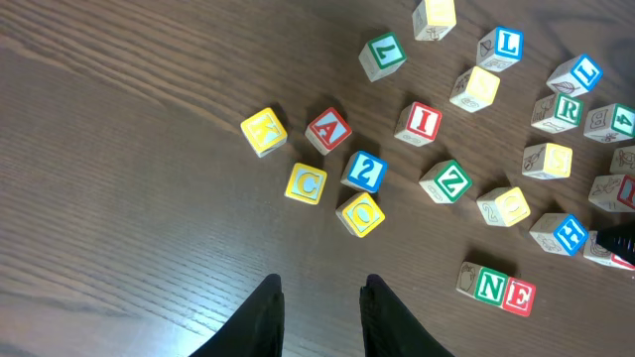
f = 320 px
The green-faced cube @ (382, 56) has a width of 1.6 in.
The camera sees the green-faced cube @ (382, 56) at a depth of 11.7 in.
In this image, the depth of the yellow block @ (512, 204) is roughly 12.0 in.
